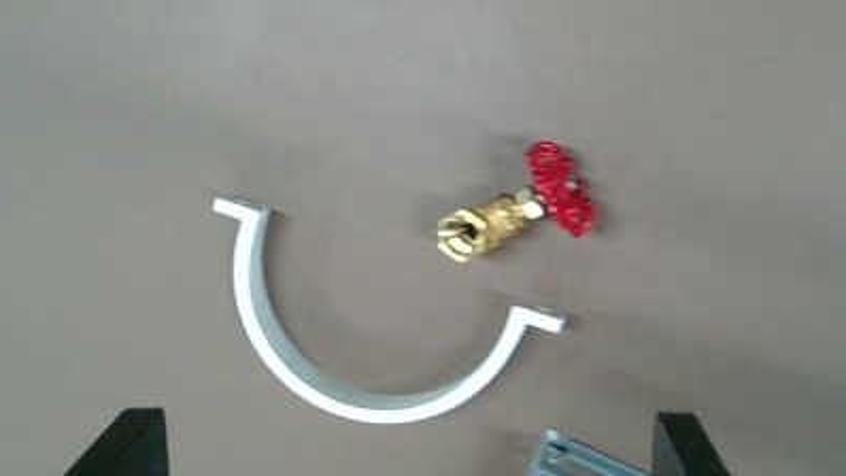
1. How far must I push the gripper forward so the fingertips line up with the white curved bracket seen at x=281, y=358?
28.2 cm
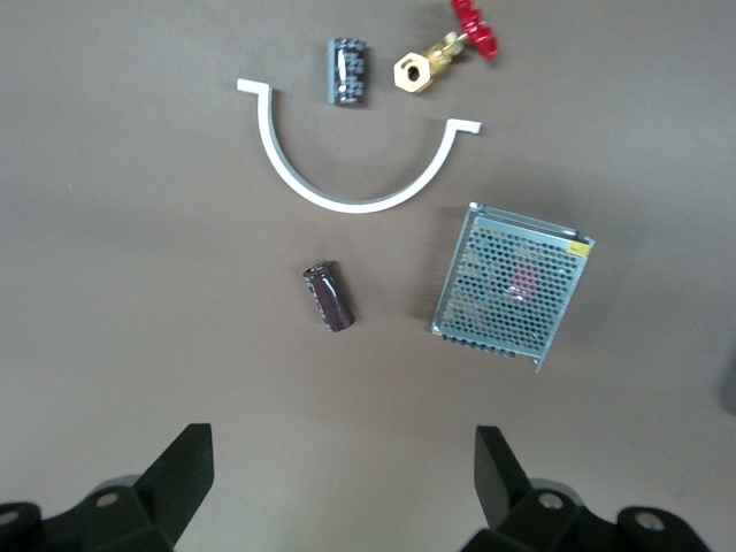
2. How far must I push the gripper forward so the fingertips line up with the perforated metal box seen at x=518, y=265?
21.6 cm
